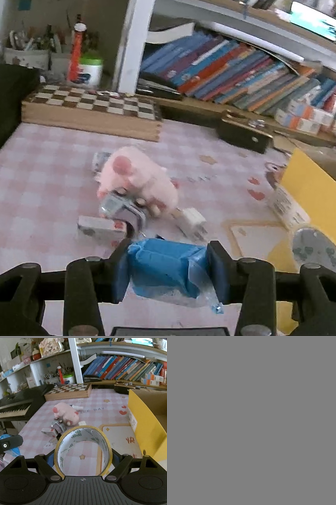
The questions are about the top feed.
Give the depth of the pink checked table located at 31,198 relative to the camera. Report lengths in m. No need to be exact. 0.37 metres
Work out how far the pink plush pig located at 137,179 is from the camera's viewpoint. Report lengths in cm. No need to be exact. 36 centimetres
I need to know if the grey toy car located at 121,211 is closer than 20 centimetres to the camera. no
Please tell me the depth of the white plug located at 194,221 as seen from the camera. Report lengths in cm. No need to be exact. 37 centimetres
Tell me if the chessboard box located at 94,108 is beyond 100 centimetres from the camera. no
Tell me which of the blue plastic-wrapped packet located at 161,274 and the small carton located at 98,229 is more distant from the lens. the small carton
